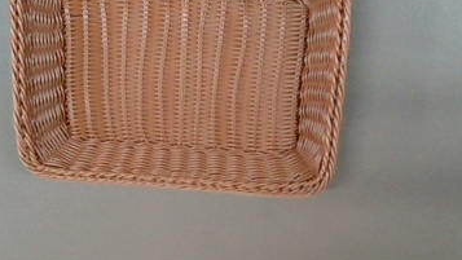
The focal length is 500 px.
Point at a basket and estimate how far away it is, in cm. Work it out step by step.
Pixel: (175, 67)
Opposite edges: (13, 57), (342, 79)
Size in the image = √((342 - 13)² + (79 - 57)²) = 330 px
True size ≈ 34.4 cm
Distance from the camera = focal length × true size / size in the image = 500 × 34.4 / 330 = 52.1 cm
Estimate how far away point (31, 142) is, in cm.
54.9
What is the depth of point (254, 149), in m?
0.60
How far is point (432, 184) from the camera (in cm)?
60.1
